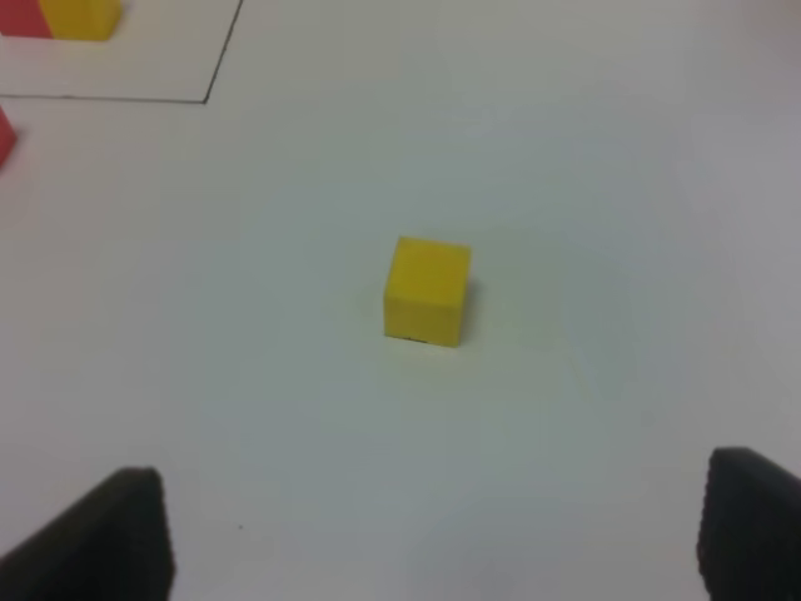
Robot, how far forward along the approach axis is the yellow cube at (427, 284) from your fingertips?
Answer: About 0.264 m
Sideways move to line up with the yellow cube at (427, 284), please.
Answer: 0.018 m right
